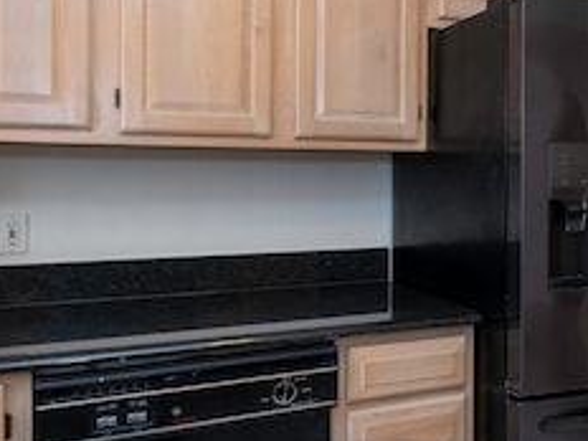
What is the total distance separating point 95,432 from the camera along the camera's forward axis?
5.76 feet

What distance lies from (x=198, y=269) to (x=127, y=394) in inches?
29.1

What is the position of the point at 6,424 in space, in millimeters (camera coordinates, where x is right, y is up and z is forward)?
(-564, -424, 1727)

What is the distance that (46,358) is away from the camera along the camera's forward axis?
1735 millimetres

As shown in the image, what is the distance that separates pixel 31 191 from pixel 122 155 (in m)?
0.26

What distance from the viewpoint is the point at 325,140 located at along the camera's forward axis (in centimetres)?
218

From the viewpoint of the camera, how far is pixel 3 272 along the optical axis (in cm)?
233

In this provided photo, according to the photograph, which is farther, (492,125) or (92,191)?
(92,191)

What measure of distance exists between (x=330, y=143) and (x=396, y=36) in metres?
0.37

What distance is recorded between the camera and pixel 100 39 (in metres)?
2.03

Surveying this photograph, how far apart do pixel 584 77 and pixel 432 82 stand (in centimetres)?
55

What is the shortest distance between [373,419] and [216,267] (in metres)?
0.78

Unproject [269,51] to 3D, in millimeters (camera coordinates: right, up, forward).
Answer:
(-45, 456, 2133)

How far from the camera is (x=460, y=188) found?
6.89 ft

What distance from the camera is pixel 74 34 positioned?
2.01 m

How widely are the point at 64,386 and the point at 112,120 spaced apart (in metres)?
0.68

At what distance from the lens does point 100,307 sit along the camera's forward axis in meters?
2.28

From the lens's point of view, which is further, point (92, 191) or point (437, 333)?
point (92, 191)

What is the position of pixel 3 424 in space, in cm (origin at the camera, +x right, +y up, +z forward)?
(-57, -42, 172)

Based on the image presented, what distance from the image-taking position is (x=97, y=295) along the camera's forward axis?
239 centimetres

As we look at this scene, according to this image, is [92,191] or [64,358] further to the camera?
[92,191]
